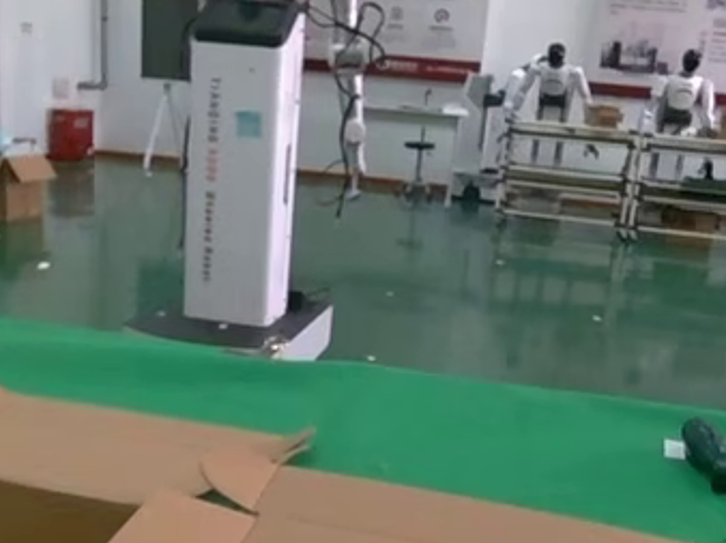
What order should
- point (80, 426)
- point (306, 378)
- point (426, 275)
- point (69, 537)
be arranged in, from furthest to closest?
point (426, 275), point (306, 378), point (80, 426), point (69, 537)

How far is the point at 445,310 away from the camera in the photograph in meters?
4.01

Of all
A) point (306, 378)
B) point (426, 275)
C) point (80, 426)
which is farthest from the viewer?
point (426, 275)

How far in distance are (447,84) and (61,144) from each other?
3.13 meters

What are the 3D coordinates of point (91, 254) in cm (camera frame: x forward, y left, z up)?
(451.8, 144.5, 8.5)

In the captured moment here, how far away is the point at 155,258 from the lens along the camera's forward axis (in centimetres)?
452.8

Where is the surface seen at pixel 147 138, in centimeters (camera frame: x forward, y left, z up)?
(719.7, 180.5, 110.0)

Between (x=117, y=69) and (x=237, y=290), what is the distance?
5164 millimetres

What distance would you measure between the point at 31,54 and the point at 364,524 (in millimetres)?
6929

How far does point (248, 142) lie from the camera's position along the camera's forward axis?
8.255 ft

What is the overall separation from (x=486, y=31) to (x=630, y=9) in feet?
3.44

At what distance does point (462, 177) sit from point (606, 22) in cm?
153.1

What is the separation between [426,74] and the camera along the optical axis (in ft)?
21.80

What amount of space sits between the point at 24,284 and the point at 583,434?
3659 mm

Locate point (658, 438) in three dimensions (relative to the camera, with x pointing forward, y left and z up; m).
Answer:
(0.708, -0.253, -0.144)

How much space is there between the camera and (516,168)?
615.6cm

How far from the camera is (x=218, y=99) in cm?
251.1

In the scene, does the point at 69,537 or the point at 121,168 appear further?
the point at 121,168

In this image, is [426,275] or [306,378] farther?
[426,275]

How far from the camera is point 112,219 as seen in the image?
537.1 centimetres

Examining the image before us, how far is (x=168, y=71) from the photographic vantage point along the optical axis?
6387 mm

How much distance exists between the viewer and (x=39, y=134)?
6.80 metres

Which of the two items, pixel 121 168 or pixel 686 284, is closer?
pixel 686 284
